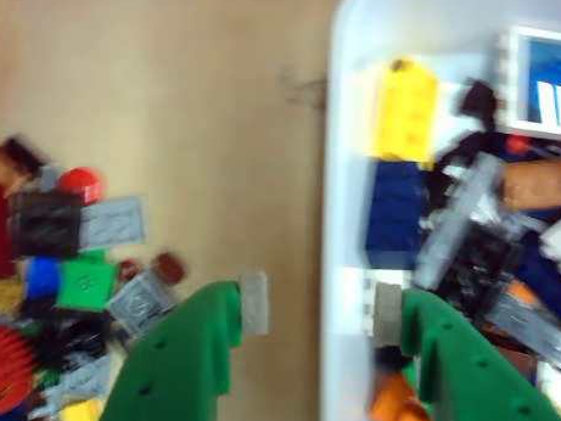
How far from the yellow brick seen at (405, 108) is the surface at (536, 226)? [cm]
8.7 centimetres
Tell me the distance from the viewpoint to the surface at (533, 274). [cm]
20.4 centimetres
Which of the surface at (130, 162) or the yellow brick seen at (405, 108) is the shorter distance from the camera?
the yellow brick seen at (405, 108)
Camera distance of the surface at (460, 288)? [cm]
20.5 centimetres
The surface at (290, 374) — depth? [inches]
9.0 inches
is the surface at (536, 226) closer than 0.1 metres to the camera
no
